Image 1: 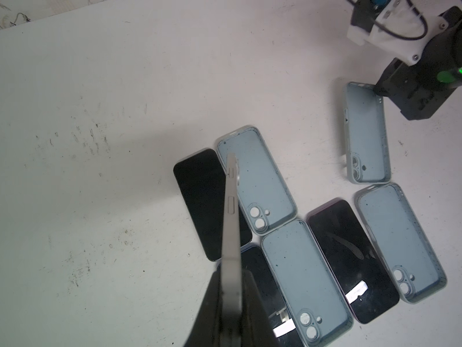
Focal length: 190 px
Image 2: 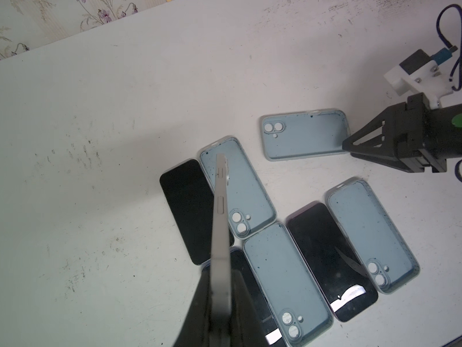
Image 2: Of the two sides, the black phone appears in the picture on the right.
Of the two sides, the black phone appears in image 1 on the right.
